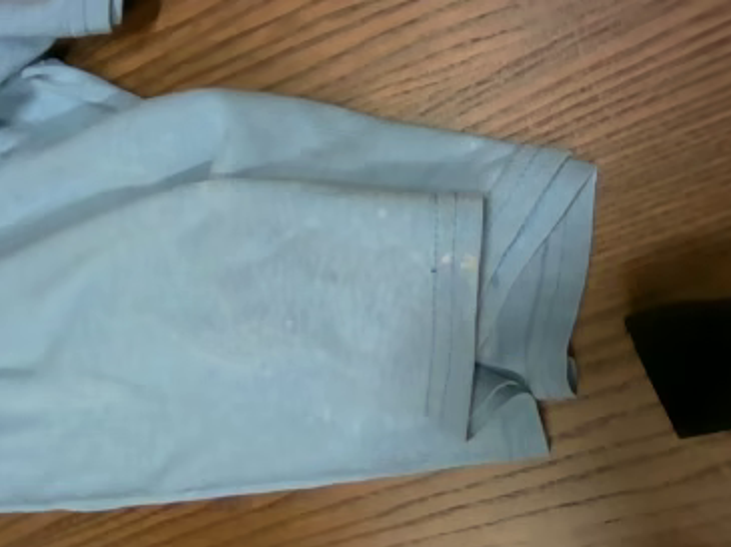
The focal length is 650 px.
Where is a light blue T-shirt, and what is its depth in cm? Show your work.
Location: (45, 291)
Edges: (127, 93), (127, 503)
Span in pixels = 503 − 93 = 410 px
Physical span ≈ 19.4 cm
Distance from the camera = focal length × physical span / span in pixels = 650 × 19.4 / 410 = 30.8 cm
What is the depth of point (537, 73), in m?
0.220
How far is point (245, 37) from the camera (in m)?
0.250
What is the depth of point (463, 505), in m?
0.270
